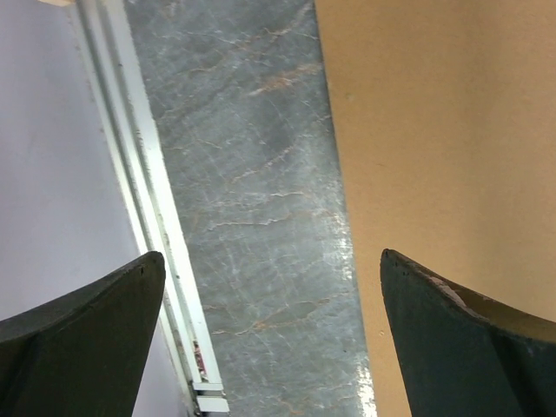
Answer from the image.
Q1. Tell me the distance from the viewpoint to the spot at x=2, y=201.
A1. 252 mm

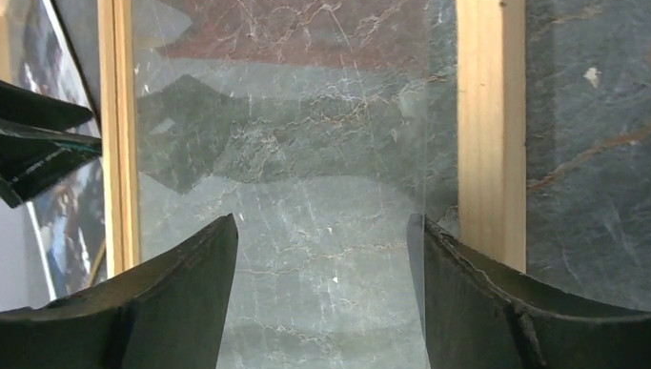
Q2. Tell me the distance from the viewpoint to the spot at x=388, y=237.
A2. 178 mm

